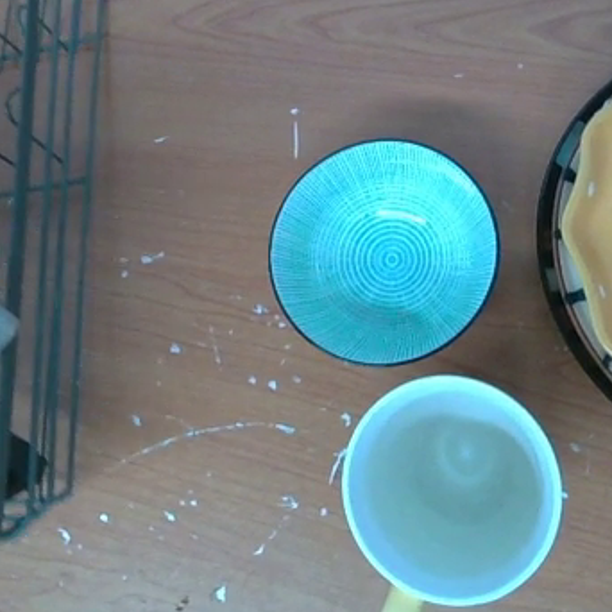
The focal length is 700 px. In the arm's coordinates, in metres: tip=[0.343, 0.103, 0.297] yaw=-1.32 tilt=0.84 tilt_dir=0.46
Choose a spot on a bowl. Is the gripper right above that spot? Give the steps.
Bowl: at (383, 251)
Where the gripper would land: (455, 446)
Gap right in the picture ≈ -0.031 m
Gap up in the picture ≈ 0.102 m
Picture right, in the arm's axes = (cos(yaw), sin(yaw)) = (cos(-1.32), sin(-1.32)) = (0.248, -0.969)
Picture up, in the arm's axes = (-sin(yaw), cos(yaw)) = (0.969, 0.248)
Move = gap right × picture right + gap up × picture up = -0.031 × (0.248, -0.969) + 0.102 × (0.969, 0.248) = (0.091, 0.055) m
Goal = tip + move = (0.343, 0.103) + (0.091, 0.055) = (0.434, 0.158) m
Length of the move = √(0.091² + 0.055²) = 0.106 m
Lined up (within 0.02 m)? 0.106 ≥ 0.02, so no
